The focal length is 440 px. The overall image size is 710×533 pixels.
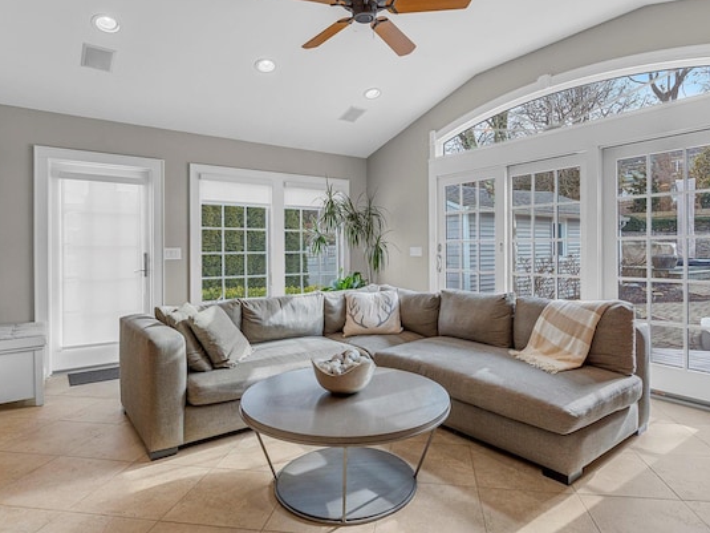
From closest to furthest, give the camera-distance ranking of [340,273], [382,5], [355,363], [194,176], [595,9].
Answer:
[355,363], [382,5], [595,9], [194,176], [340,273]

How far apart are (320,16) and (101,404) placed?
338 cm

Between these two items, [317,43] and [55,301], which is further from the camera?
[55,301]

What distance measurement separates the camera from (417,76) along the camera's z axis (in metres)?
4.29

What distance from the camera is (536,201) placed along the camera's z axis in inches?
161

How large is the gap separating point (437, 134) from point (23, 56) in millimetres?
3778

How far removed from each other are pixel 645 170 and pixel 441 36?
77.9 inches

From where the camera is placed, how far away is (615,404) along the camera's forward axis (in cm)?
233

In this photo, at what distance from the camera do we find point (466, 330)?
3.42m

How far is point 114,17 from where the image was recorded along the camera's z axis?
3.10 meters

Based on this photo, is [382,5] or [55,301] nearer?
[382,5]

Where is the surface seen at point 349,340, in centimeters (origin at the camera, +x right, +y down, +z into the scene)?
(-4, 61, 360)

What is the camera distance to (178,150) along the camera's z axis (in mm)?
4677

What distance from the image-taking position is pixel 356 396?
2168 mm

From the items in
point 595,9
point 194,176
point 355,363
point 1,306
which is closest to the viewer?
point 355,363

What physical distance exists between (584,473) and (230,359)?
2149 millimetres

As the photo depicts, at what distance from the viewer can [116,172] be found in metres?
4.45

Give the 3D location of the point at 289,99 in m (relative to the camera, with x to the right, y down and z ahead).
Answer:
(-0.65, -1.67, 4.41)

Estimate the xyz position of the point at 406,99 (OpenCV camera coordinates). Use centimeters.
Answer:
(56, -180, 471)

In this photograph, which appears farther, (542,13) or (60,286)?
(60,286)

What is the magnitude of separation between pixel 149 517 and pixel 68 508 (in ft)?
1.36

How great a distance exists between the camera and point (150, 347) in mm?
2531

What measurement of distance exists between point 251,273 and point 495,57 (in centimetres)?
343
